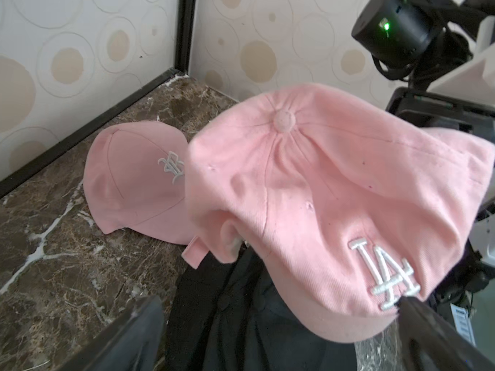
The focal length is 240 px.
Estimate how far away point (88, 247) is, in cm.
34.8
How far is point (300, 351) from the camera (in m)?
0.263
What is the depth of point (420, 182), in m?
0.133
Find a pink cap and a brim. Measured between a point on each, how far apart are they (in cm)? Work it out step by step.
Pink cap: pixel (134, 167), depth ≈ 35.9 cm
Brim: pixel (170, 227), depth ≈ 38.9 cm
Gap in the image plane ≈ 9.9 cm
Depth gap = 38.9 − 35.9 = 3.0 cm
Straight-line distance = √(gap in the image plane² + depth gap²) = √(9.9² + 3.0²) = 10.3 cm
